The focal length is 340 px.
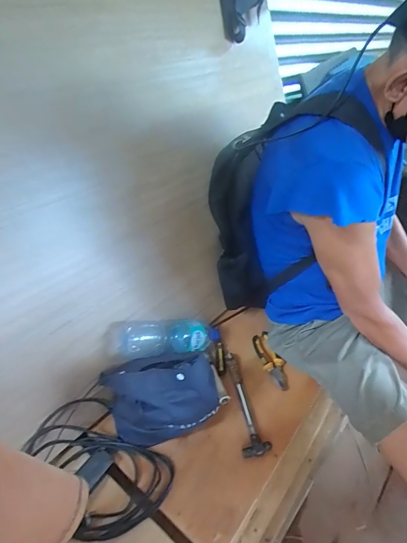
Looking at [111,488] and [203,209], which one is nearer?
[111,488]

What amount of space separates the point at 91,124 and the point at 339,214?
1.603ft

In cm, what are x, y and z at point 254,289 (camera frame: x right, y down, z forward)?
(12.7, 4.4, 85.1)

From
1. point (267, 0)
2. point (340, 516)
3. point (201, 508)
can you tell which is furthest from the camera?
point (267, 0)

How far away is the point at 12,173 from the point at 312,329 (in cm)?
65.8

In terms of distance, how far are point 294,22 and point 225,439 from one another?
1438 millimetres

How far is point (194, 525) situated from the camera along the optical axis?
22.80 inches

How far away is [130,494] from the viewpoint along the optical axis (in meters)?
0.614

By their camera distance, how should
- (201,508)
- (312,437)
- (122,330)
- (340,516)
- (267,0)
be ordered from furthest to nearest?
(267,0) → (340,516) → (312,437) → (122,330) → (201,508)

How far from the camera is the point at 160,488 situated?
2.002 ft

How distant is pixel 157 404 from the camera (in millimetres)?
584

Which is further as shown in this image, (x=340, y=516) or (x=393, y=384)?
(x=340, y=516)

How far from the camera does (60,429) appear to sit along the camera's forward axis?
0.641 metres

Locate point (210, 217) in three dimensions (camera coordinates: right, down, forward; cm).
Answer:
(1.9, -14.2, 89.9)

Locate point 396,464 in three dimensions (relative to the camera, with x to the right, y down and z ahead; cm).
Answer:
(31.3, 31.4, 55.3)

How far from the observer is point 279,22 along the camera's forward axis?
124.4 centimetres

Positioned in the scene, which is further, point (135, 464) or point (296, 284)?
point (296, 284)

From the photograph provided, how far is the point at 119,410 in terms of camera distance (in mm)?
656

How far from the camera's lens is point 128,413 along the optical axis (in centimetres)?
62.4

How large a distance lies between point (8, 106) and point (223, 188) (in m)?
0.432

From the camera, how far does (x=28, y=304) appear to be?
604 mm

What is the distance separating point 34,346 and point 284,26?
4.507 feet

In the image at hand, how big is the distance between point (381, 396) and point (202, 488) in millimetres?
364
